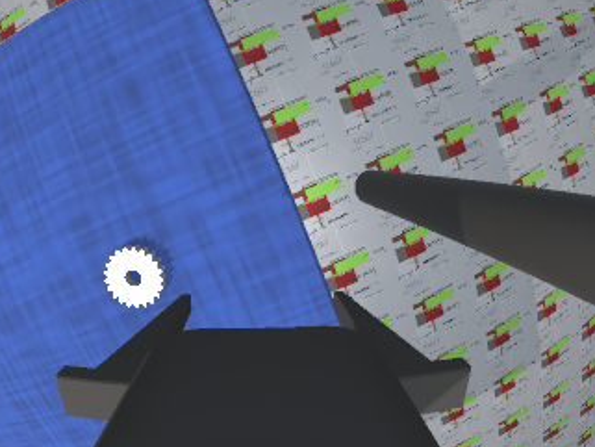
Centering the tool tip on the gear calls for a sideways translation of 60mm left.
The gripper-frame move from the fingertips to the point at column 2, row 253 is 160mm left, 0mm up and 62mm forward.
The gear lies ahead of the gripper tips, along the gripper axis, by 54mm.
